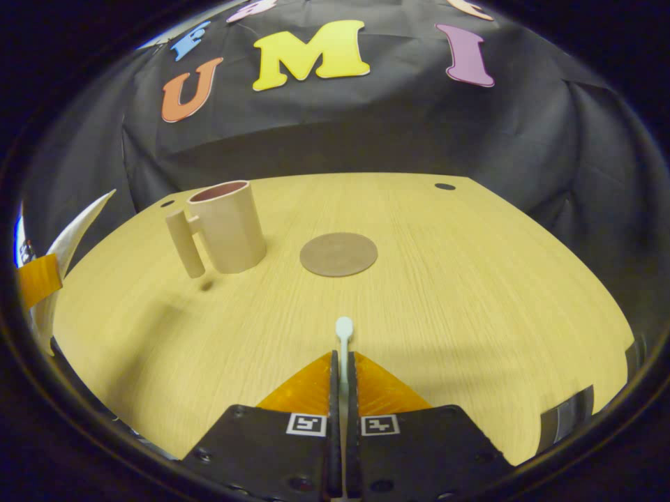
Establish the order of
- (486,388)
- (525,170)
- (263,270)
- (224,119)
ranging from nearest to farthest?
(486,388)
(263,270)
(525,170)
(224,119)

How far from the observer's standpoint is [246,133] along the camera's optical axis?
0.541m

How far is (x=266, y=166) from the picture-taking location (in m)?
0.610

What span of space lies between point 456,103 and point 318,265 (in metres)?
0.594

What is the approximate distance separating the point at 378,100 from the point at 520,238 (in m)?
0.493

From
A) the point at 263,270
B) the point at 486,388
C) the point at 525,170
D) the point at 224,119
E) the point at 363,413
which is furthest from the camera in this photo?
the point at 224,119

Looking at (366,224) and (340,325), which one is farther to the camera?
(366,224)

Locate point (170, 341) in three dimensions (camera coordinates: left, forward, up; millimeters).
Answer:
(151, 144, -90)

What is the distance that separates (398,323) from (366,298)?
0.039 meters

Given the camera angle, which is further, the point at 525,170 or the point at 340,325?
the point at 525,170

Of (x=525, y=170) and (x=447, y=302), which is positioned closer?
(x=447, y=302)

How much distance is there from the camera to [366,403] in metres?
0.078

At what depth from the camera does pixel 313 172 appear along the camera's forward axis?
61.1 centimetres

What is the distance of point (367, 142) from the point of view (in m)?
0.532

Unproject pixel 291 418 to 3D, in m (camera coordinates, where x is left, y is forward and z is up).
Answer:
(0.018, 0.061, -0.073)

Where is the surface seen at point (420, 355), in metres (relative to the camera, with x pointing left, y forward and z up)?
(-0.059, 0.131, -0.082)

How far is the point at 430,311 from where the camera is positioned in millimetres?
166

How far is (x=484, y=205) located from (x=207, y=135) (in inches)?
31.61

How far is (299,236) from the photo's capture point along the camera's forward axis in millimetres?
294

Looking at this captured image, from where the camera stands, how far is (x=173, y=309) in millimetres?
180

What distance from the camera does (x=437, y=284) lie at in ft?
0.632

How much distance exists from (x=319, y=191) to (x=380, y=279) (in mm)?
324

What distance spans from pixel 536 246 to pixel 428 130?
0.436m
